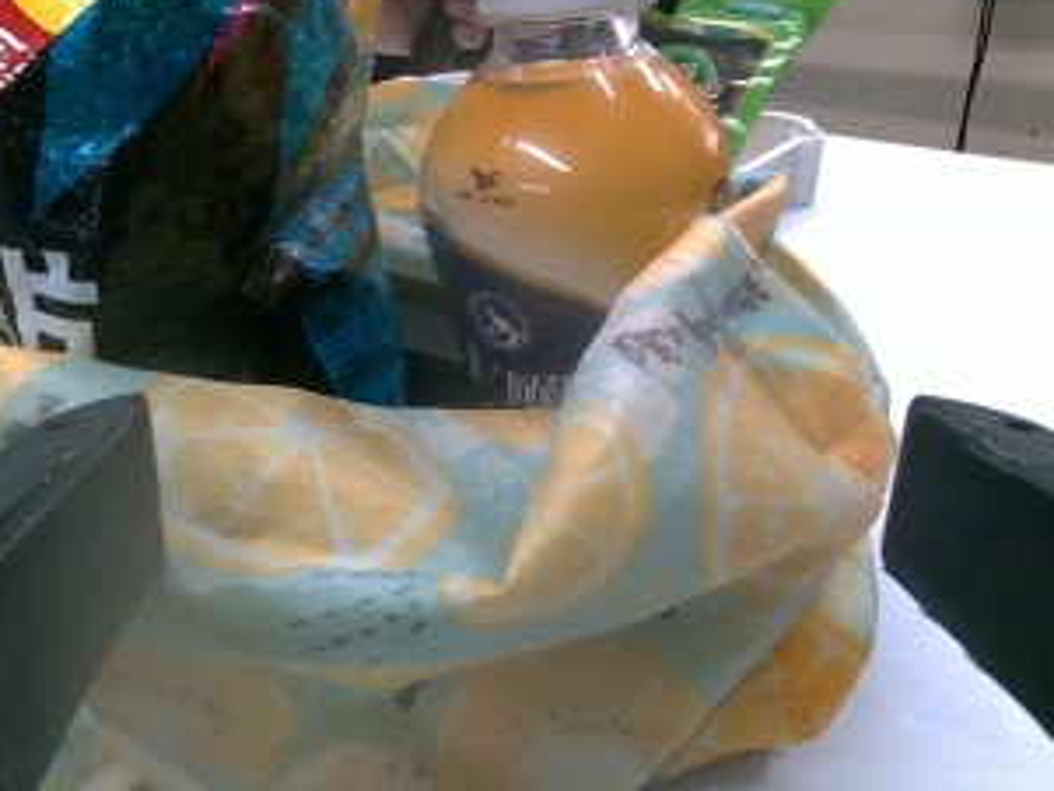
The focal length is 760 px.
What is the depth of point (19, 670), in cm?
5.5
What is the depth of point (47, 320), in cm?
11.4
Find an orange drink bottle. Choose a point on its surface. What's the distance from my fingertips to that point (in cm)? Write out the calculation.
Where the fingertips would meet: at (511, 414), depth ≈ 11.2 cm
Orange drink bottle: at (576, 176), depth ≈ 12.7 cm
Forward = object depth − fingertip depth = 12.7 − 11.2 = 1.5 cm
Right of the fingertips ≈ 1.2 cm
Down from the fingertips ≈ -3.9 cm
Total distance = √(forward² + right² + down²) = √(1.5² + 1.2² + (-3.9)²) = 4.3 cm
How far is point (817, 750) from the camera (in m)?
0.171
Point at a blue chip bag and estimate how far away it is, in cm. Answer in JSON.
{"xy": [145, 145], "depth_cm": 10.6}
